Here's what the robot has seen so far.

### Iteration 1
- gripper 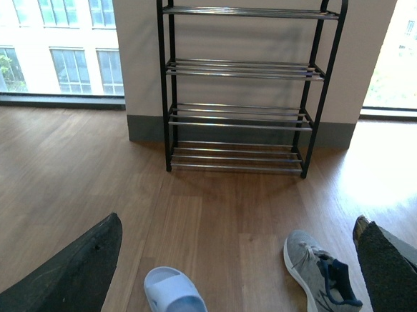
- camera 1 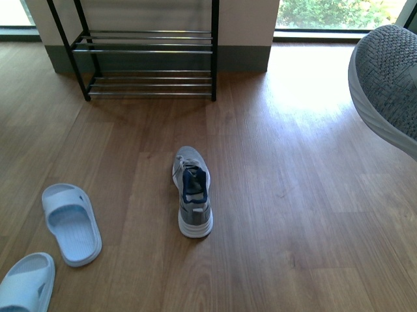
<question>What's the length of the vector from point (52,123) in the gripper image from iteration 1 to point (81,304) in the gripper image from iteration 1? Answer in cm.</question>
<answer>147.4</answer>
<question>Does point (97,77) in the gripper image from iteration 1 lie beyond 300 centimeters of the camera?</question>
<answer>no</answer>

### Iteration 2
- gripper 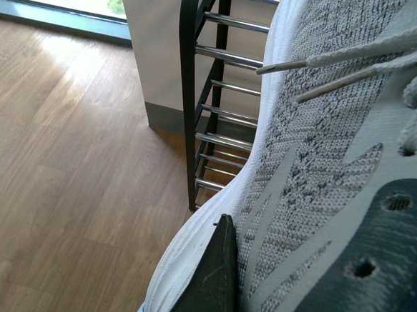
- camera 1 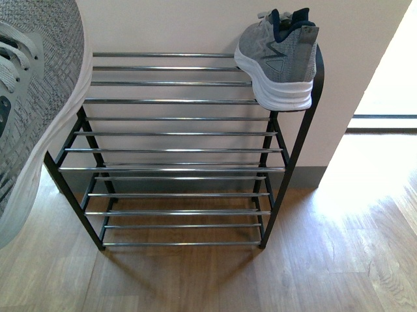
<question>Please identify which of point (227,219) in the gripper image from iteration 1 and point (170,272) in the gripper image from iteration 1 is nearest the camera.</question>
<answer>point (170,272) in the gripper image from iteration 1</answer>
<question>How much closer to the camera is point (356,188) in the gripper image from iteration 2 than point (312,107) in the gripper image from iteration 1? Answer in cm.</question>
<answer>113.4</answer>
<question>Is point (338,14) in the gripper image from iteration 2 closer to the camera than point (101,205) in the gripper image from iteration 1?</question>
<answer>yes</answer>
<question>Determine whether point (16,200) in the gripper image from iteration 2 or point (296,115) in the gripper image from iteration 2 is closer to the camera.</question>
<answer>point (296,115) in the gripper image from iteration 2</answer>
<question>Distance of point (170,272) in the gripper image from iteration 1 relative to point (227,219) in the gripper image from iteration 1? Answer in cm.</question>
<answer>23.9</answer>
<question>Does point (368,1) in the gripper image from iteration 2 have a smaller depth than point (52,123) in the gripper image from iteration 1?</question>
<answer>yes</answer>
